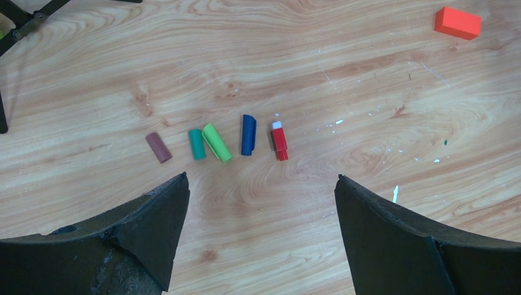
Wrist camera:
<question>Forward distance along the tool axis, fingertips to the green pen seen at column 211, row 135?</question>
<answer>Counting only the direction the gripper points, the green pen seen at column 211, row 135 is ahead of the jaw tips by 9.8 cm.</answer>
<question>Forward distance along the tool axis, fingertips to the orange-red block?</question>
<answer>Counting only the direction the gripper points, the orange-red block is ahead of the jaw tips by 23.3 cm.</answer>
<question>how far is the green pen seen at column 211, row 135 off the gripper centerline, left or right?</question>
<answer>The side offset from the fingertips to the green pen seen at column 211, row 135 works out to 5.3 cm left.</answer>
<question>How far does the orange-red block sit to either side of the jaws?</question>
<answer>The off-center distance of the orange-red block from the gripper centerline is 23.0 cm right.</answer>
